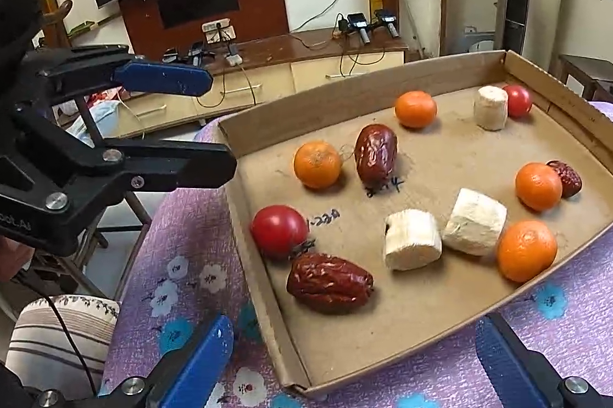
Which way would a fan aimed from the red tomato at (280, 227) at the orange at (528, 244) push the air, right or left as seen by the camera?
Right.

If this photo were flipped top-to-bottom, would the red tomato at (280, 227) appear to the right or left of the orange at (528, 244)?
Left.

